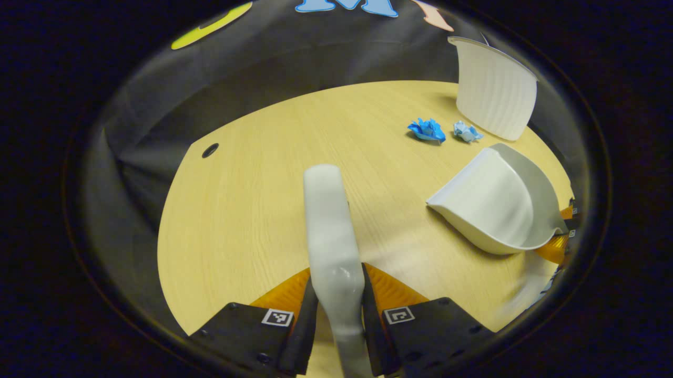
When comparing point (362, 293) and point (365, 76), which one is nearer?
point (362, 293)

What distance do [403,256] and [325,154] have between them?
7.55 inches

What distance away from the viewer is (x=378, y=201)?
0.191 metres

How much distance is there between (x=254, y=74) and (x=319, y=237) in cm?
54.3

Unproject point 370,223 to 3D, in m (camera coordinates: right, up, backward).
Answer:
(0.037, -0.041, -0.176)

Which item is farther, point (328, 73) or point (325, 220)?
point (328, 73)

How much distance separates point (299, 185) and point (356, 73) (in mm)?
497

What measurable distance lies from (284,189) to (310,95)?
0.378m

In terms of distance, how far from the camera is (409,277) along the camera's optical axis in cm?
13.3

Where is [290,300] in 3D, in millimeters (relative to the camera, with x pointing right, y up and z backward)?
(-29, -79, -81)

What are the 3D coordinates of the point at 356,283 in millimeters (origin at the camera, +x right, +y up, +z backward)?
(14, -72, -97)

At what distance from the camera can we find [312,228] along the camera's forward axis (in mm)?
122

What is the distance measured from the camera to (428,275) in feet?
0.427

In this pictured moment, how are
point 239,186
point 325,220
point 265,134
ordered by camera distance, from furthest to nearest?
point 265,134, point 239,186, point 325,220

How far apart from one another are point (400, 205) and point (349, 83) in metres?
0.504

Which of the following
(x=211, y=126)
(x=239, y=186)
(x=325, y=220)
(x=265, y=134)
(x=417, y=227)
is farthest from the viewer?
(x=211, y=126)

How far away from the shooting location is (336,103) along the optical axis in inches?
13.95

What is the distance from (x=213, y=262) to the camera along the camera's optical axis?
0.540 ft

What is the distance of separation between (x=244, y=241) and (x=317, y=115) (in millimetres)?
307

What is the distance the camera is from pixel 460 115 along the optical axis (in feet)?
0.942

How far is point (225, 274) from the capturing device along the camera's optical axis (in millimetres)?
154

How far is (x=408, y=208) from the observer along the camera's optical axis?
0.588ft
